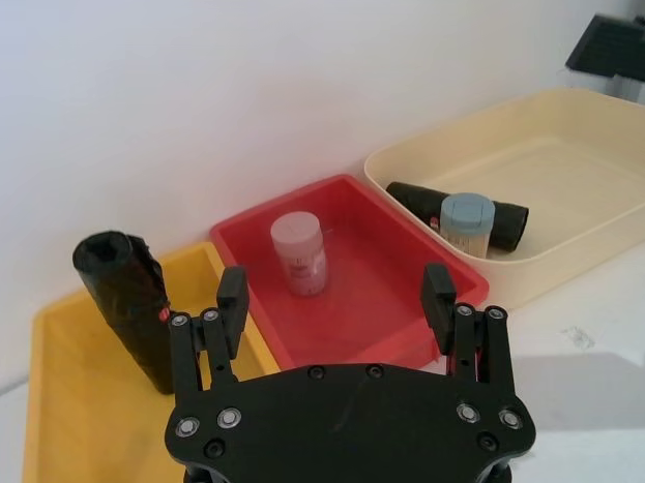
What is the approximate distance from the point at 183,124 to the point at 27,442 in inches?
11.15

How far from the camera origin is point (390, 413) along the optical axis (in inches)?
4.09

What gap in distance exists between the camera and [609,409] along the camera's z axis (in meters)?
0.314

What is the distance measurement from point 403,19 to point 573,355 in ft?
1.284

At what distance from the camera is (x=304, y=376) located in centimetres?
11.4

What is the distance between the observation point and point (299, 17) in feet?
1.308

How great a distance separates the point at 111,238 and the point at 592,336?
414 mm

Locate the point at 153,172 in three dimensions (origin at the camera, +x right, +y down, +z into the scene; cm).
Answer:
(-16.0, -6.6, 38.6)

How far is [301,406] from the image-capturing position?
0.106m

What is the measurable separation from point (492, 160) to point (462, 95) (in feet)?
0.349

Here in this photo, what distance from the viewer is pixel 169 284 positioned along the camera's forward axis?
0.436 meters

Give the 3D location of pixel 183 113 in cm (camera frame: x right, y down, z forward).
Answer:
(-12.9, -12.0, 37.9)

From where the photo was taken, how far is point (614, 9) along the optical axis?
668mm

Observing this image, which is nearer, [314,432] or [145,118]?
[314,432]

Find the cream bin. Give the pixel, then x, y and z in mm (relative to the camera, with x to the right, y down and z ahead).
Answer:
(572, 160), at (354, -115, 574)

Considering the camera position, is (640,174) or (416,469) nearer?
(416,469)

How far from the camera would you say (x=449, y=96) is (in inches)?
22.24
